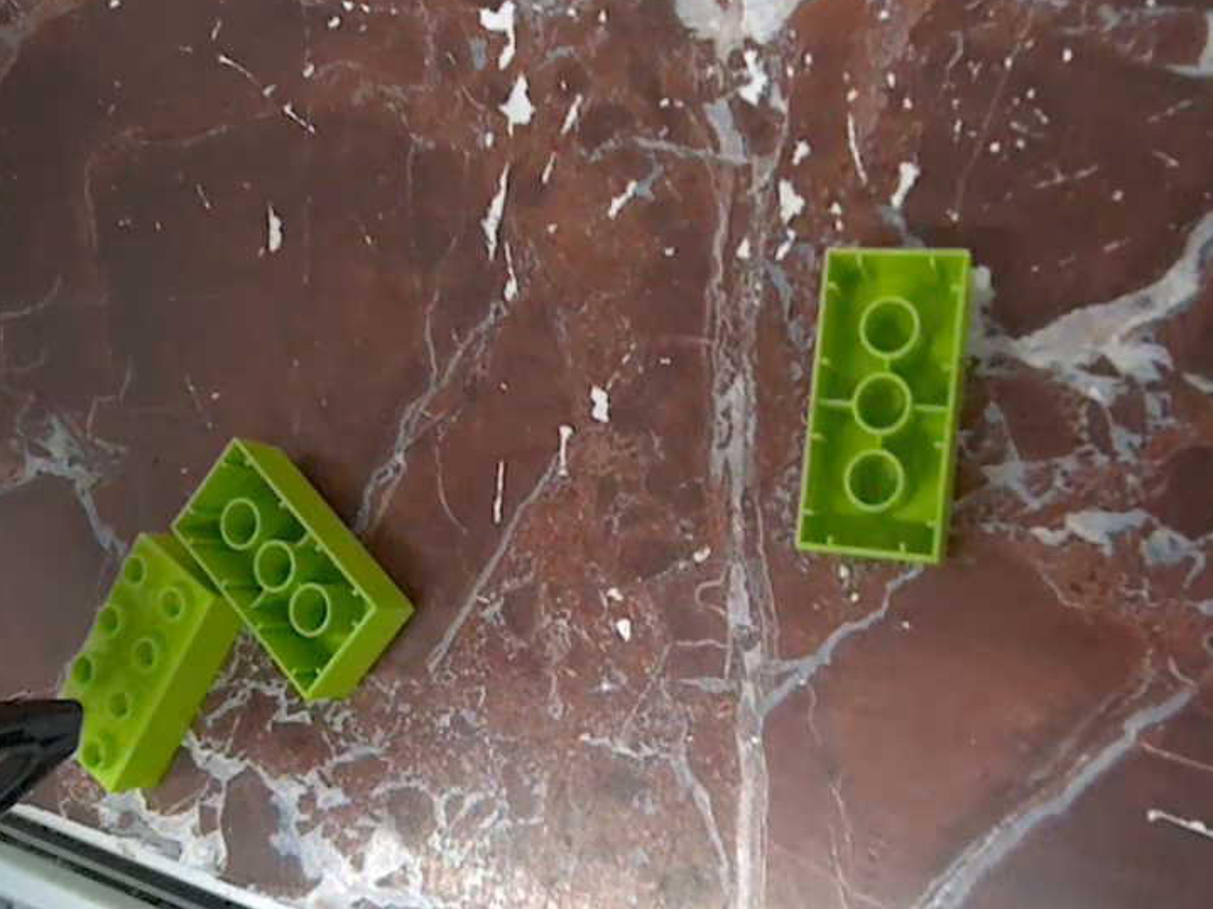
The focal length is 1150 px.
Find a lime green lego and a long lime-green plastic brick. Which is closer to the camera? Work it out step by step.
Lime green lego: at (901, 293), depth ≈ 25.8 cm
Long lime-green plastic brick: at (157, 644), depth ≈ 32.1 cm
Comparison: 25.8 < 32.1
Closer to the camera: lime green lego
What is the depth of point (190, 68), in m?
0.35
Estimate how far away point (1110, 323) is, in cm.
25.9
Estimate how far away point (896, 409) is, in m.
0.26
